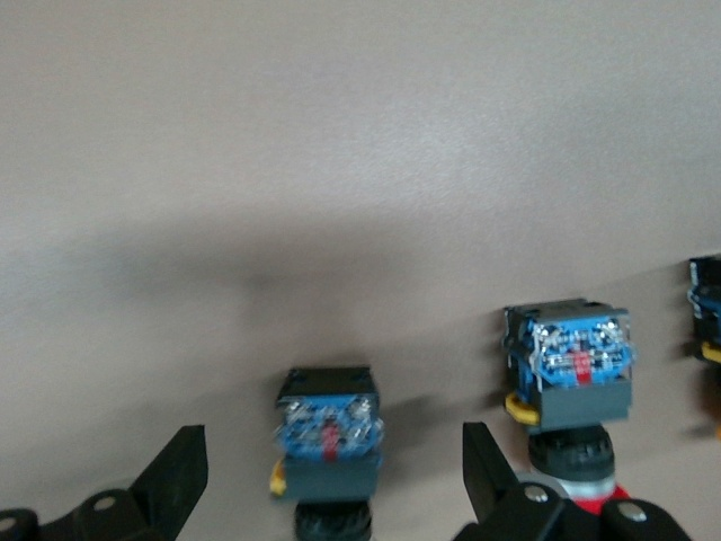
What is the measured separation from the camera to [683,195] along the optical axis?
165 mm

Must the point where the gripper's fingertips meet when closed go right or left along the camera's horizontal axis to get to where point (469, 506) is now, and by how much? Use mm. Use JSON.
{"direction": "right", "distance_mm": 55}

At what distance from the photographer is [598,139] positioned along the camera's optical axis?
0.16 metres

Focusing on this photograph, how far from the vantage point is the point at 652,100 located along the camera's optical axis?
0.16 m

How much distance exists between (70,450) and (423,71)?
0.647 ft

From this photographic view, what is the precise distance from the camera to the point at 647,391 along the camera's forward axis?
0.582 ft

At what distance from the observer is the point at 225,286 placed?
163 mm

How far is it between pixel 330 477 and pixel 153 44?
0.16 m

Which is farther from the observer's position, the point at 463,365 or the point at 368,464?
the point at 463,365

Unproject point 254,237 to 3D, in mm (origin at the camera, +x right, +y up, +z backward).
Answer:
(-40, 13, -160)

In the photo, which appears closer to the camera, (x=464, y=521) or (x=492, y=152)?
(x=492, y=152)

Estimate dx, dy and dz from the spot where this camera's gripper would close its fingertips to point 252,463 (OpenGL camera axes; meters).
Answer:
(-0.034, -0.018, -0.011)

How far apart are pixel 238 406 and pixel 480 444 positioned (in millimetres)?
93

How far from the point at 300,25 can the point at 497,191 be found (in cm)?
9.1

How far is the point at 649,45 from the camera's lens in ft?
0.51

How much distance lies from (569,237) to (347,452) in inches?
4.49

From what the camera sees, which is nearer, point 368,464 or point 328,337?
point 368,464

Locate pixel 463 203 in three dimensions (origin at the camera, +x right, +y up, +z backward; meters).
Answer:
(0.037, 0.026, -0.162)

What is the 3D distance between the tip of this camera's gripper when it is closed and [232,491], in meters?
0.05

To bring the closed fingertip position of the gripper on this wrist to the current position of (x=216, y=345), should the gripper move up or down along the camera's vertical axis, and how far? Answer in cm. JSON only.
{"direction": "up", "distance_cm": 3.2}

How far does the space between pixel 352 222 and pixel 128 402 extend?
0.11 m

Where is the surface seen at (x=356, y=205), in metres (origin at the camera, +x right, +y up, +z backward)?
(-0.002, 0.024, -0.160)

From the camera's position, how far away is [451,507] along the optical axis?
0.597ft

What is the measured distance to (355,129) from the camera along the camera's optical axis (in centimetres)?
15.6

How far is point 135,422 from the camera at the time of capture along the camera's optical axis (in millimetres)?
169
